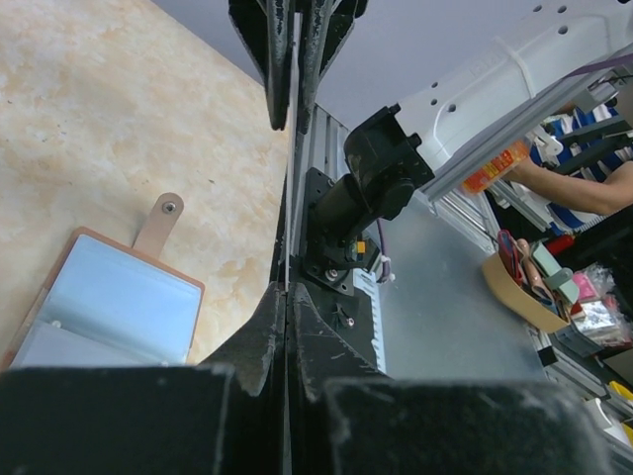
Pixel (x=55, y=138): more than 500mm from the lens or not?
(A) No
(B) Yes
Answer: A
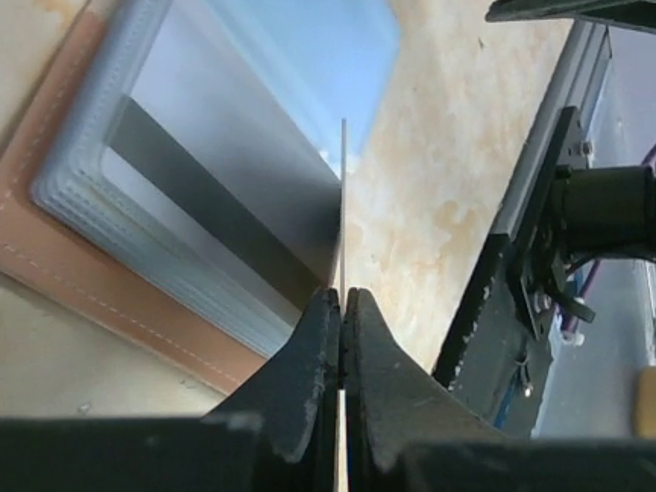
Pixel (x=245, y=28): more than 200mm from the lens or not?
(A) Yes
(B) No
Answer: B
